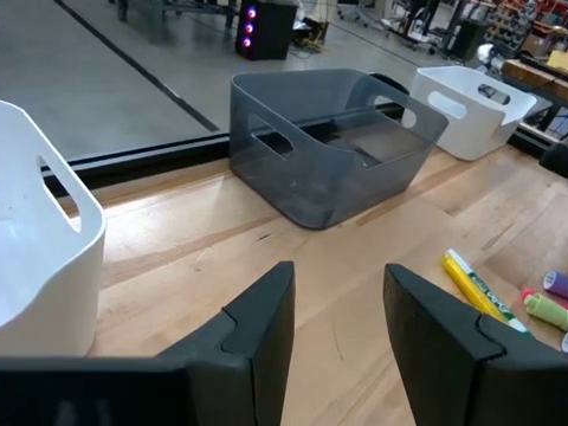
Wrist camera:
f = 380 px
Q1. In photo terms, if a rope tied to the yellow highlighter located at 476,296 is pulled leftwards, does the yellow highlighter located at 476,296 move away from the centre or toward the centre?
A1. Toward the centre

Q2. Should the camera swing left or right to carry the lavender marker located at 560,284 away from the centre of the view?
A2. Left

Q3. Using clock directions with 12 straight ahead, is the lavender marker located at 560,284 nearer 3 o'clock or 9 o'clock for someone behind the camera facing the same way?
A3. 3 o'clock

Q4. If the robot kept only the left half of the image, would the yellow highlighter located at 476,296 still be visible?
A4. No

